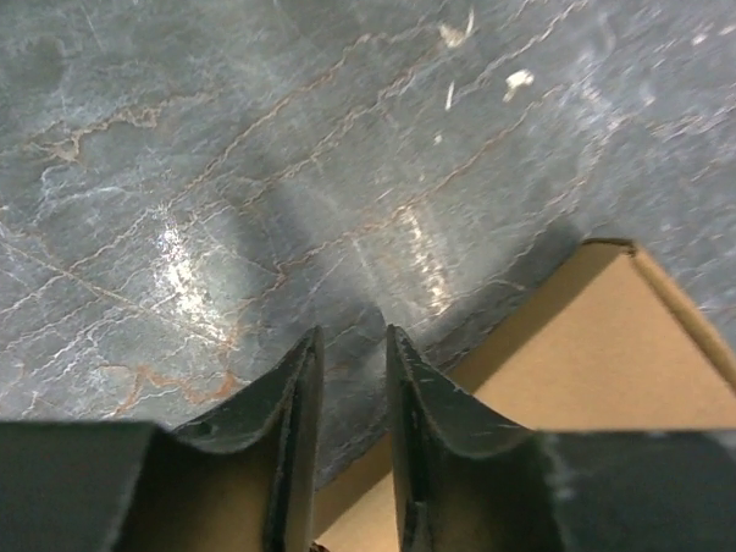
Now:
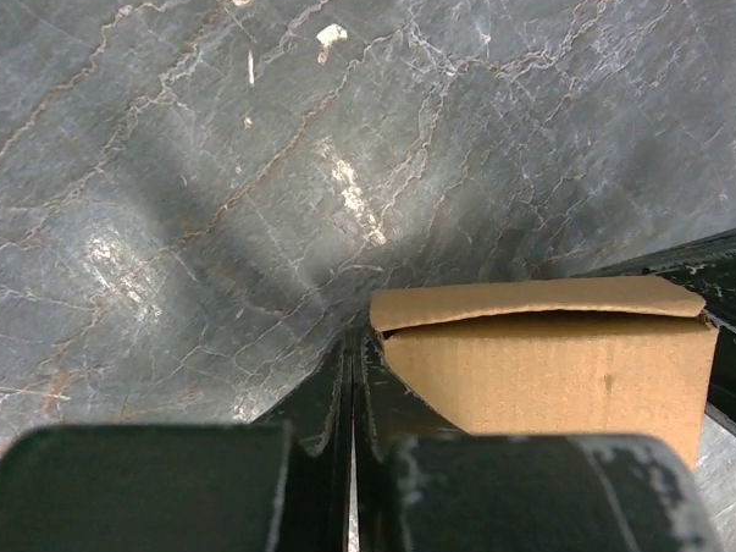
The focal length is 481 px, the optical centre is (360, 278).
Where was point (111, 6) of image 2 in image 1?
[355, 33]
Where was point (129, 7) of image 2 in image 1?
[368, 36]
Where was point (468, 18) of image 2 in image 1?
[635, 81]
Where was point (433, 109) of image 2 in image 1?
[593, 154]
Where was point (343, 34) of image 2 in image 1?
[529, 80]
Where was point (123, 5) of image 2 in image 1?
[364, 33]
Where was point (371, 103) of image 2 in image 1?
[541, 140]
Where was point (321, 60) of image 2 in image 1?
[507, 99]
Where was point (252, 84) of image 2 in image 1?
[447, 109]
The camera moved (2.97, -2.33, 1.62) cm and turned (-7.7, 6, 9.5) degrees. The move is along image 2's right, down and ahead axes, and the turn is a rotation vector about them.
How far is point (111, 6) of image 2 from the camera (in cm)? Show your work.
Match in image 1: (355, 33)
Lens distortion: small
Corrected for the turn = (355, 33) rotated by (7.7, -6, -9.5) degrees = (252, -49)
Parallax in x = 252 - 111 = 141 px
Pixels from centre = 252 - 360 = -108 px
Depth = (focal length * move right - pixels from centre * move ahead) / parallax = (481 * 2.97 - (-108) * 1.62) / 141 = (1428.57 - (-174.96)) / 141 = 1603.53 / 141 = 11.4 cm
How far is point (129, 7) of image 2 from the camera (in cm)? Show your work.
Match in image 1: (368, 36)
Lens distortion: small
Corrected for the turn = (368, 36) rotated by (7.7, -6, -9.5) degrees = (267, -47)
Parallax in x = 267 - 129 = 138 px
Pixels from centre = 267 - 360 = -93 px
Depth = (focal length * move right - pixels from centre * move ahead) / parallax = (481 * 2.97 - (-93) * 1.62) / 138 = (1428.57 - (-150.66)) / 138 = 1579.23 / 138 = 11.4 cm
